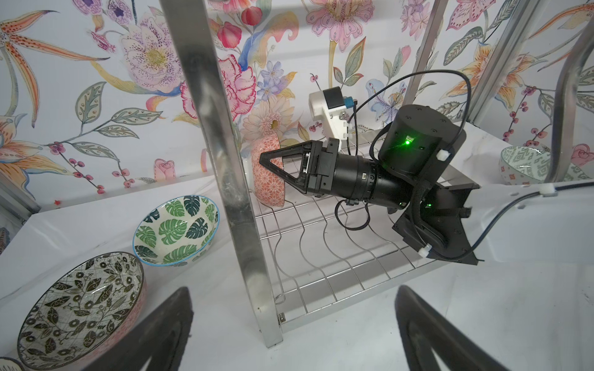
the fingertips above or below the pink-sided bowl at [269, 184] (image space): Below
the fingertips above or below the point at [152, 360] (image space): Above
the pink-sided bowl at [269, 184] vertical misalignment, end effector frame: Down 5.2 centimeters
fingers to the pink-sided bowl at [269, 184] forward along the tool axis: 20.2 centimeters
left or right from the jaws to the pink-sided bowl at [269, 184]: Left
